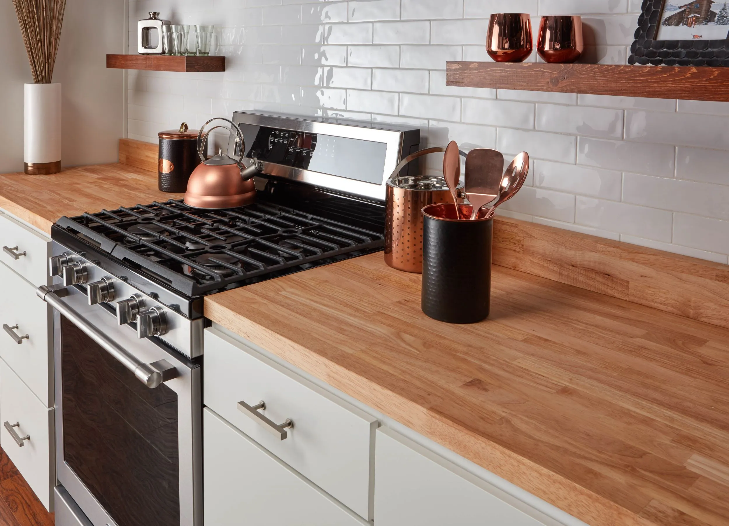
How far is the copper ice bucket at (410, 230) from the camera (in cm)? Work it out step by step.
Endpoints: (418, 175), (418, 273)
True size ≈ 22.4 cm
Size in pixels = 273 - 175 = 98 px
Focal length ≈ 650 px
Depth = focal length × true size / size in pixels = 650 × 22.4 / 98 = 148.6 cm
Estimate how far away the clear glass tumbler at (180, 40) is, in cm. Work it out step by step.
Endpoints: (180, 24), (177, 55)
True size ≈ 11.7 cm
Size in pixels = √((180 - 177)² + (55 - 24)²) = 31 px
Depth = focal length × true size / size in pixels = 650 × 11.7 / 31 = 245.3 cm
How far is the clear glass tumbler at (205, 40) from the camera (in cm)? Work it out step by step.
Endpoints: (204, 24), (204, 55)
True size ≈ 11.8 cm
Size in pixels = 55 - 24 = 31 px
Depth = focal length × true size / size in pixels = 650 × 11.8 / 31 = 247.4 cm
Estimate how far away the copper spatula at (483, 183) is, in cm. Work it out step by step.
Endpoints: (478, 148), (474, 219)
True size ≈ 15.6 cm
Size in pixels = √((478 - 474)² + (219 - 148)²) = 71 px
Depth = focal length × true size / size in pixels = 650 × 15.6 / 71 = 142.8 cm
